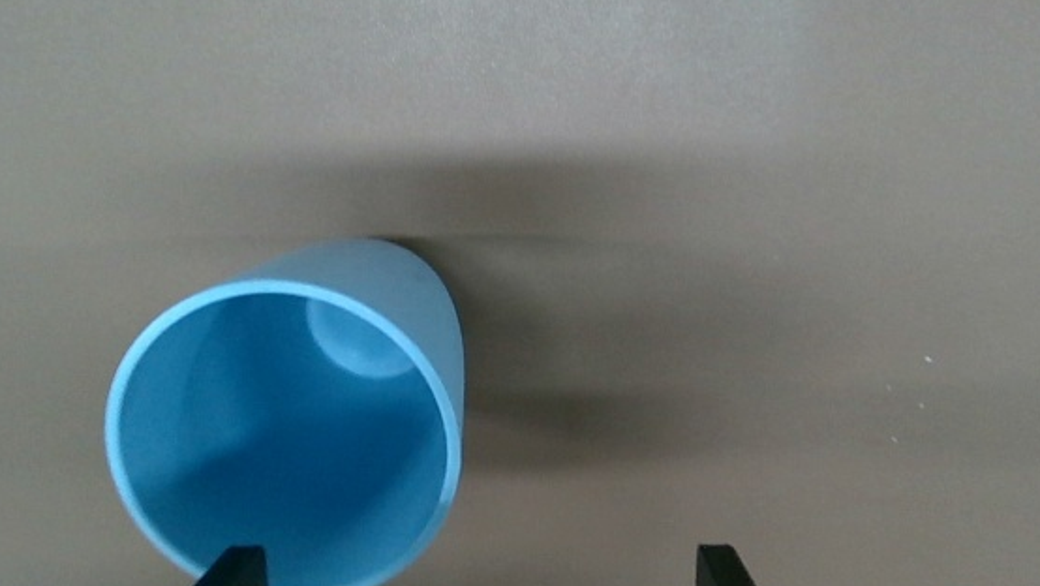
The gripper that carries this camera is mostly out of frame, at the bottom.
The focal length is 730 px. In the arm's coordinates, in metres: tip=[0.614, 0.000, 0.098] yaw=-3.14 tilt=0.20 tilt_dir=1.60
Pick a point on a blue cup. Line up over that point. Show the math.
Blue cup: at (284, 408)
Spot straight below the gripper: (499, 371)
Gap right in the image ≈ -0.071 m
Gap up in the image ≈ 0.001 m
Image right, in the arm's axes = (cos(yaw), sin(yaw)) = (cos(-3.14), sin(-3.14)) = (-1.000, -0.002)
Image up, in the arm's axes = (-sin(yaw), cos(yaw)) = (0.002, -1.000)
Move = gap right × image right + gap up × image up = -0.071 × (-1.000, -0.002) + 0.001 × (0.002, -1.000) = (0.071, -0.001) m
Goal = tip + move = (0.614, 0.000) + (0.071, -0.001) = (0.685, -0.001) m
Length of the move = √(0.071² + (-0.001)²) = 0.071 m
Lined up to begin with (within 0.02 m)? 0.071 ≥ 0.02, so no
